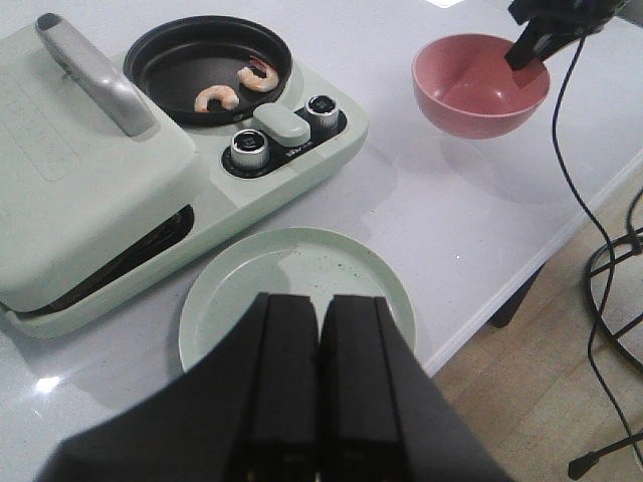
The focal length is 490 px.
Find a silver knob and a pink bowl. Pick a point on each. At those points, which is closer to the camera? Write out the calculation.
Silver knob: pixel (248, 146), depth ≈ 42.6 cm
Pink bowl: pixel (469, 92), depth ≈ 56.7 cm
Depths: 42.6 < 56.7
Closer: silver knob
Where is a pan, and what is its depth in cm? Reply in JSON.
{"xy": [191, 54], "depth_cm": 55.2}
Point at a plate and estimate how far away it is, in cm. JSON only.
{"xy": [315, 263], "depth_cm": 44.0}
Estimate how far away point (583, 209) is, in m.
0.50
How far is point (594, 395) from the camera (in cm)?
122.9
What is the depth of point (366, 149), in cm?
54.5
